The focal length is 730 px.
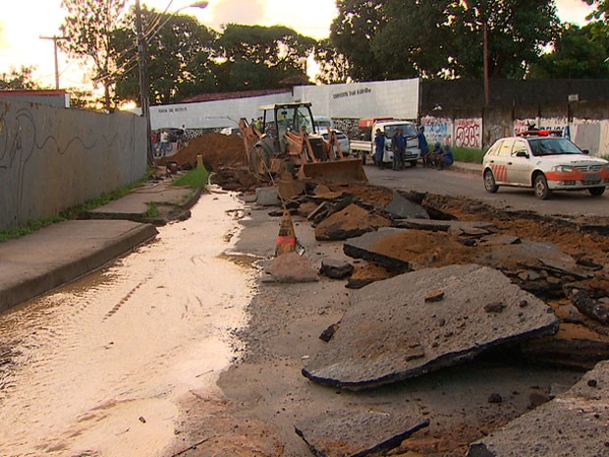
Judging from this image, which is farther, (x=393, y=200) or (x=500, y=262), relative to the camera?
(x=393, y=200)

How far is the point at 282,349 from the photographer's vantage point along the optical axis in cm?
652

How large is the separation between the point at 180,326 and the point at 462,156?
29386 mm

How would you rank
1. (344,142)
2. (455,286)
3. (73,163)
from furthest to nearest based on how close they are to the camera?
(344,142) → (73,163) → (455,286)

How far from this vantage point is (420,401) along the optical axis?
499 cm

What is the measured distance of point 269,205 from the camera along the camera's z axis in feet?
65.4

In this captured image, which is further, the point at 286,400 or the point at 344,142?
the point at 344,142

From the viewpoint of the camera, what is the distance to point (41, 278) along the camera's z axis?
9.28 meters

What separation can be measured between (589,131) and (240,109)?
37.7 meters

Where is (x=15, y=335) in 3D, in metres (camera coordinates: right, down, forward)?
(-2.88, 1.07, 7.26)

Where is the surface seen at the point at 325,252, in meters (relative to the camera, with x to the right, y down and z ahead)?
(0.34, 0.38, 11.66)

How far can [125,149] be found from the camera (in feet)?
80.2

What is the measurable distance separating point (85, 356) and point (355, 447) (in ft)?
10.6

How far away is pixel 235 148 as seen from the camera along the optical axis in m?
38.9

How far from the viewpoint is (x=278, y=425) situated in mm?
4836

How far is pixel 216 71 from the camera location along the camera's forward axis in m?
79.8

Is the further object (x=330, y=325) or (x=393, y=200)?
(x=393, y=200)

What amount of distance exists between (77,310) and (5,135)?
5848mm

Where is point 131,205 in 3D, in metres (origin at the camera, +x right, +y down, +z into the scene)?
(-4.38, -0.57, 18.39)

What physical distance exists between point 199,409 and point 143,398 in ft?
1.73

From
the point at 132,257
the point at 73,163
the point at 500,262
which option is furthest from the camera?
the point at 73,163

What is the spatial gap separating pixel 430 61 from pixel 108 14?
2892 cm

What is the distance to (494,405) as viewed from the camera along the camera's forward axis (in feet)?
16.0
